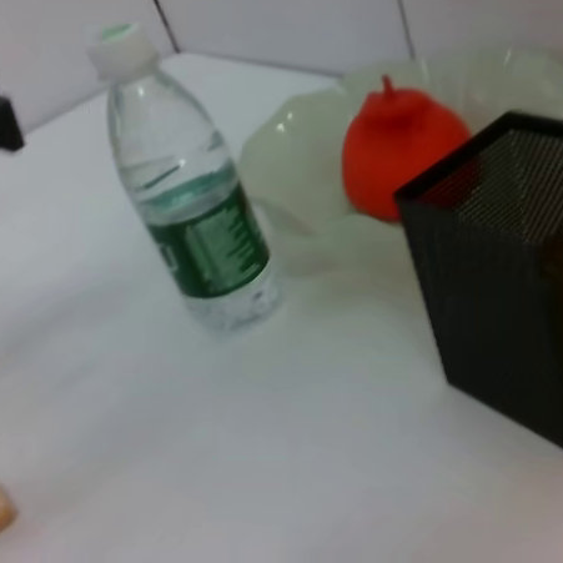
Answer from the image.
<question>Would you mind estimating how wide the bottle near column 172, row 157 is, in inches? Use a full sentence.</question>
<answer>The true width of the bottle near column 172, row 157 is 2.2 inches.</answer>
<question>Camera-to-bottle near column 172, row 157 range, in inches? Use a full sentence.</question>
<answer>The range from the camera to the bottle near column 172, row 157 is 15.1 inches.</answer>
